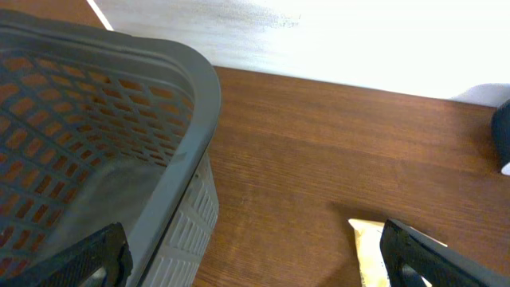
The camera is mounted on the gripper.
Is 0.12 m more than the distance from the fingertips to the grey basket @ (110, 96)? Yes or no?
No

